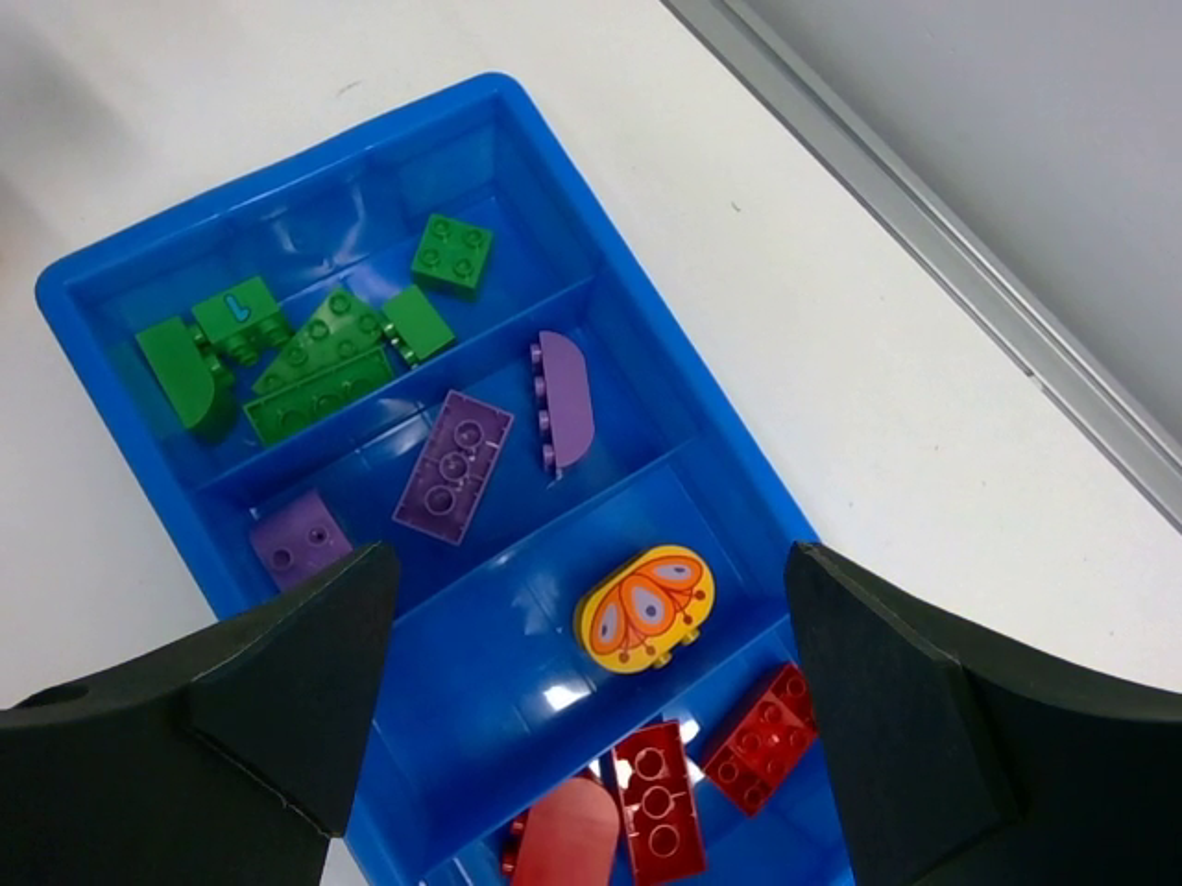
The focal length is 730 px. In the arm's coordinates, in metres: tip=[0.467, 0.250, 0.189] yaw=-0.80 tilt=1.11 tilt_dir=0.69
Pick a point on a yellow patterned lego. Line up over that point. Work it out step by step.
Yellow patterned lego: at (645, 606)
Going straight down, the gripper lands at: (528, 599)
Error right in the picture ≈ 0.048 m
Error up in the picture ≈ -0.004 m
Picture right, in the arm's axes = (cos(yaw), sin(yaw)) = (cos(-0.80), sin(-0.80)) = (0.697, -0.717)
Picture up, in the arm's axes = (-sin(yaw), cos(yaw)) = (0.717, 0.697)
Move = error right × picture right + error up × picture up = 0.048 × (0.697, -0.717) + (-0.004) × (0.717, 0.697) = (0.031, -0.037) m
New position = tip + move = (0.467, 0.250) + (0.031, -0.037) = (0.498, 0.213) m
Distance to move = √(0.031² + (-0.037)²) = 0.048 m
Lined up already (within 0.02 m)? 0.048 ≥ 0.02, so no
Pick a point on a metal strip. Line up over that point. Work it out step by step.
Metal strip: at (961, 277)
Going straight down, the gripper lands at: (528, 599)
Error right in the picture ≈ 0.243 m
Error up in the picture ≈ 0.180 m
Picture right, in the arm's axes = (cos(yaw), sin(yaw)) = (cos(-0.80), sin(-0.80)) = (0.697, -0.717)
Picture up, in the arm's axes = (-sin(yaw), cos(yaw)) = (0.717, 0.697)
Move = error right × picture right + error up × picture up = 0.243 × (0.697, -0.717) + 0.180 × (0.717, 0.697) = (0.298, -0.049) m
New position = tip + move = (0.467, 0.250) + (0.298, -0.049) = (0.765, 0.201) m
Distance to move = √(0.298² + (-0.049)²) = 0.302 m
Lined up already (within 0.02 m)? 0.302 ≥ 0.02, so no
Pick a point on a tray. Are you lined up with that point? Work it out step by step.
Tray: at (111, 277)
Going straight down, the gripper lands at: (528, 599)
Error right in the picture ≈ -0.159 m
Error up in the picture ≈ 0.113 m
Picture right, in the arm's axes = (cos(yaw), sin(yaw)) = (cos(-0.80), sin(-0.80)) = (0.697, -0.717)
Picture up, in the arm's axes = (-sin(yaw), cos(yaw)) = (0.717, 0.697)
Move = error right × picture right + error up × picture up = -0.159 × (0.697, -0.717) + 0.113 × (0.717, 0.697) = (-0.030, 0.193) m
New position = tip + move = (0.467, 0.250) + (-0.030, 0.193) = (0.437, 0.443) m
Distance to move = √((-0.030)² + 0.193²) = 0.195 m
Lined up (within 0.02 m)? 0.195 ≥ 0.02, so no
